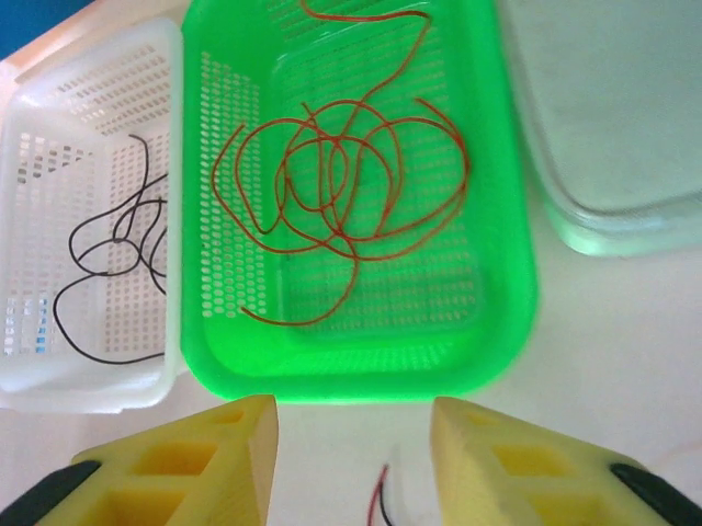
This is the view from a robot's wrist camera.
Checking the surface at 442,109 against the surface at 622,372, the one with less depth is the surface at 622,372.
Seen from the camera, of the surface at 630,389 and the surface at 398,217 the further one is the surface at 398,217.
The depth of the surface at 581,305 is 309 millimeters.
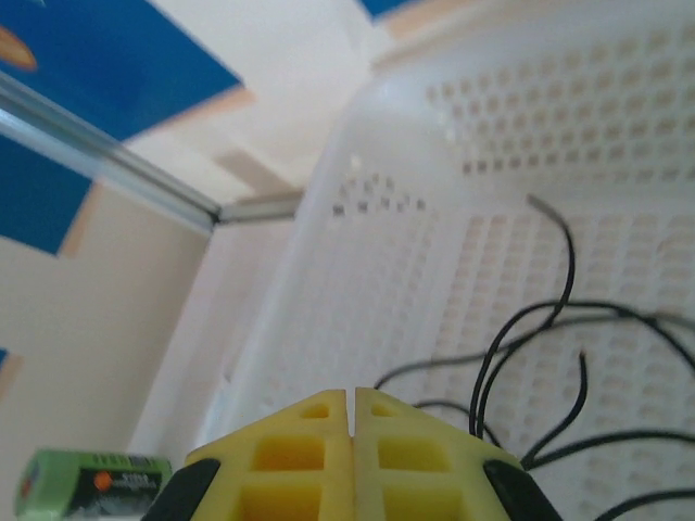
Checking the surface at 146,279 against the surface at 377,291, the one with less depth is the surface at 377,291.
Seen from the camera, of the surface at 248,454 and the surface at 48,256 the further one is the surface at 48,256.
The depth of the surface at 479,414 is 230 millimeters.
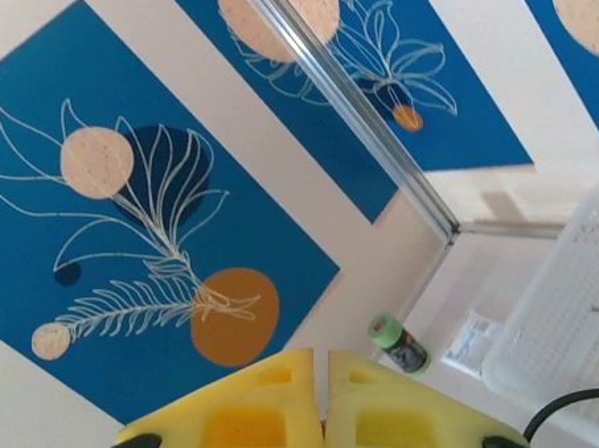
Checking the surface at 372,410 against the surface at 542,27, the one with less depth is the surface at 372,410.
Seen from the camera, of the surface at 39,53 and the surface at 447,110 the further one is the surface at 447,110.
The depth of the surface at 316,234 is 940 millimeters.
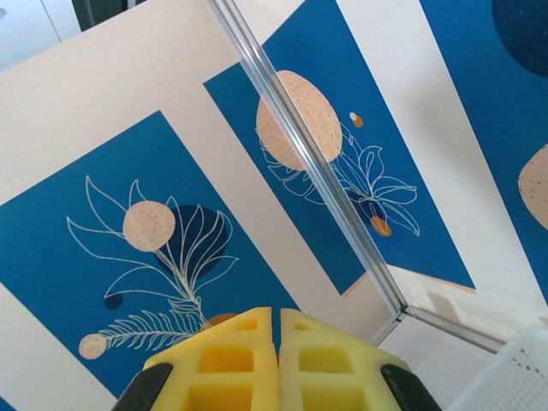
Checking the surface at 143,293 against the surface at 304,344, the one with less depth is the surface at 304,344.
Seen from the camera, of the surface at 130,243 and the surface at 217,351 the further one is the surface at 130,243.
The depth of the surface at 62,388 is 636 millimeters.
